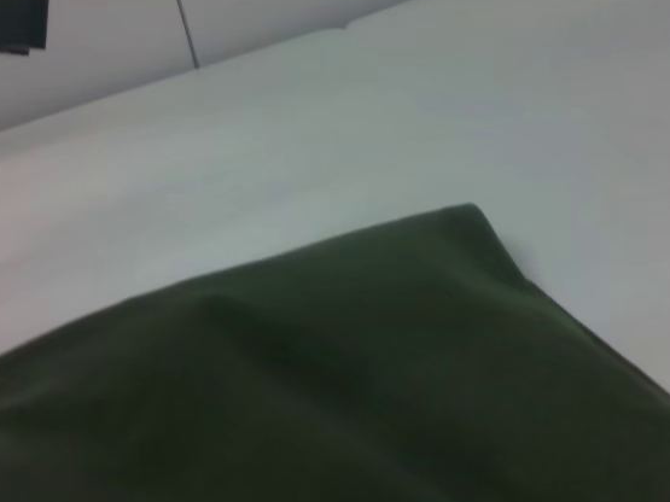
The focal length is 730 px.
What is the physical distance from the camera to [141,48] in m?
0.743

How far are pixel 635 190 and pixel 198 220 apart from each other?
0.261 m

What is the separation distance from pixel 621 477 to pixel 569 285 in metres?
0.112

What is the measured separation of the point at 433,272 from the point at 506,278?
3.6 centimetres

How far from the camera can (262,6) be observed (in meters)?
0.784

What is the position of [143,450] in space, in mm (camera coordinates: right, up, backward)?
(-75, -79, -292)

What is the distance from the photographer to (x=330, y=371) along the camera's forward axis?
314mm

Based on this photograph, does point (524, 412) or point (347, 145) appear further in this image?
point (347, 145)

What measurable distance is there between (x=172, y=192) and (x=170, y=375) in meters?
0.217

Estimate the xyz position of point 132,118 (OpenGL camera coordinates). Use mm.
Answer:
(-181, 118, -658)

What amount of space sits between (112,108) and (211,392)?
0.459 m

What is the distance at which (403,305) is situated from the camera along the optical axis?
34.3 centimetres

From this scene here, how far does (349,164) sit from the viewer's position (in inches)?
19.63

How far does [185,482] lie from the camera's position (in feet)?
0.906

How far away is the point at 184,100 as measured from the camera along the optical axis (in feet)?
2.221

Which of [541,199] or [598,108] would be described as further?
[598,108]

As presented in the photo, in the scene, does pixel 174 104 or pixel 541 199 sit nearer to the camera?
pixel 541 199

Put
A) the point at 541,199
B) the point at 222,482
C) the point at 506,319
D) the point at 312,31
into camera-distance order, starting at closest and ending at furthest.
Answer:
the point at 222,482 < the point at 506,319 < the point at 541,199 < the point at 312,31

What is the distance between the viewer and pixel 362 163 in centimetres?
49.7

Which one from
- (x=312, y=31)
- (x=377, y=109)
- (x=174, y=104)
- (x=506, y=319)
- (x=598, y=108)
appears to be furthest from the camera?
(x=312, y=31)

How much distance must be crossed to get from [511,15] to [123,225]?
0.450m

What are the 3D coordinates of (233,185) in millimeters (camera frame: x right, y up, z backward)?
(-70, 45, -505)

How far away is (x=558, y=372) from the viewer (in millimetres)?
291
